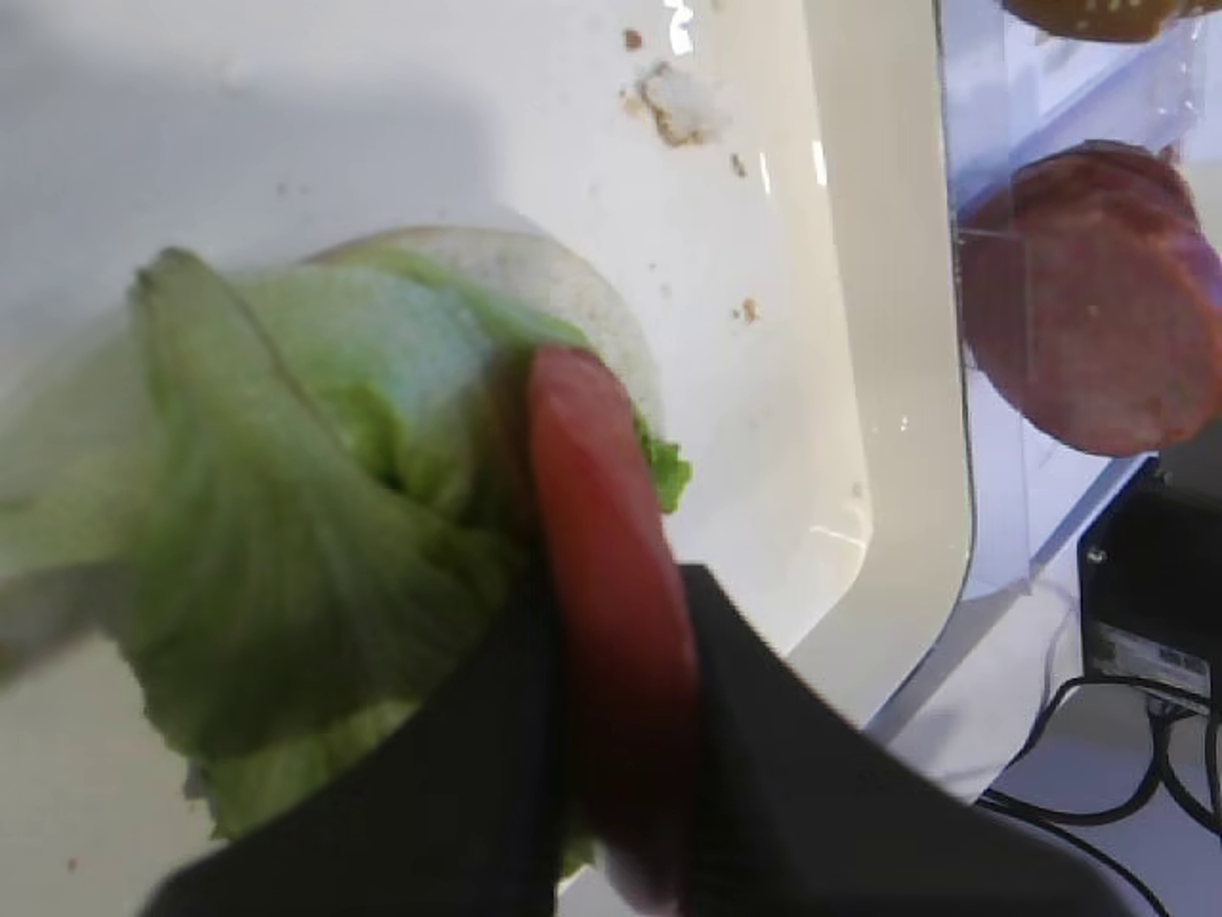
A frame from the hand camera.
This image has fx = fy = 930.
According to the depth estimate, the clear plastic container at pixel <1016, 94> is 25 cm from the camera.
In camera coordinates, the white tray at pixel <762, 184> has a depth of 19 cm.
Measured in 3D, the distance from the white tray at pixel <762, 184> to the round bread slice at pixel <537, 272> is 7 cm.
